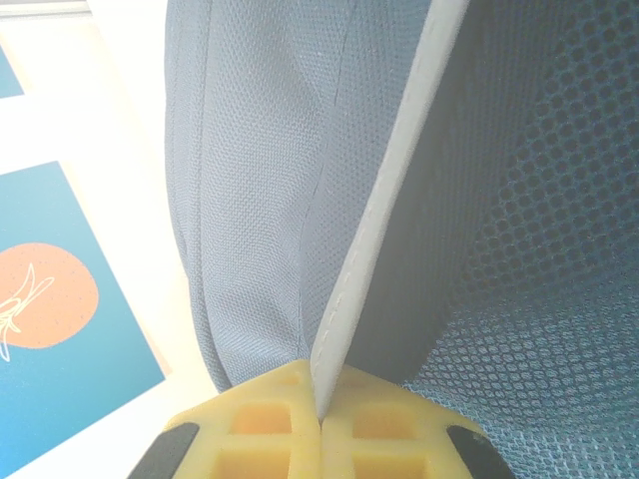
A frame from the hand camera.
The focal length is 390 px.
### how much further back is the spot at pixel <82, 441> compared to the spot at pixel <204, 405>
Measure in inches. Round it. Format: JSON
{"estimate_in": 21}

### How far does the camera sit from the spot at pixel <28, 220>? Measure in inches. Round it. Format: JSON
{"estimate_in": 23}

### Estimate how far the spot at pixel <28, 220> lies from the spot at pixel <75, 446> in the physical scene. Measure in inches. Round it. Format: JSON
{"estimate_in": 14}

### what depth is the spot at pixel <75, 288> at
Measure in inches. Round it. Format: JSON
{"estimate_in": 25}

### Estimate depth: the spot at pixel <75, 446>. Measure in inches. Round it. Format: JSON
{"estimate_in": 24}

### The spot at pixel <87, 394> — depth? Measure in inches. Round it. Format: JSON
{"estimate_in": 25}

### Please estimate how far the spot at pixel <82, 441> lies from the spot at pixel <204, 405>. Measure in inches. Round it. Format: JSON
{"estimate_in": 28}

